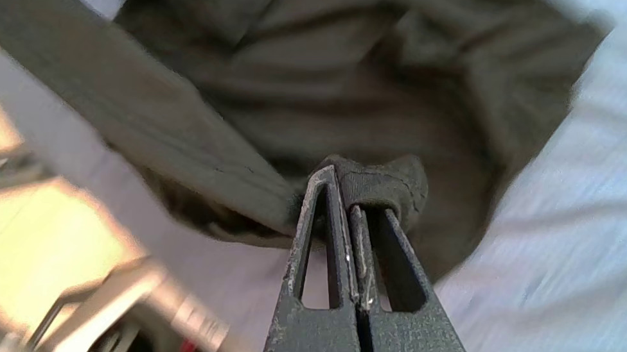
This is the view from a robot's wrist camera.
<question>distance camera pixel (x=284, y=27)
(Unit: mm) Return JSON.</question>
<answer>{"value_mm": 431}</answer>
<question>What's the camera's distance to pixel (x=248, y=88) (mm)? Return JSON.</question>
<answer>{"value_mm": 418}</answer>
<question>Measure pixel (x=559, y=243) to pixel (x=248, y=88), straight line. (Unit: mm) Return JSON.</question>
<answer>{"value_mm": 326}</answer>
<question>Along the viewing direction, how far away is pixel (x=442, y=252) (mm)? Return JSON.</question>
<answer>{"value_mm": 363}</answer>
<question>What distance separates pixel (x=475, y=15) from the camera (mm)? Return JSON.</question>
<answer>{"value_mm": 399}</answer>
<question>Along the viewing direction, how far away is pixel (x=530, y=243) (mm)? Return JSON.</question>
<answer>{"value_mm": 371}</answer>
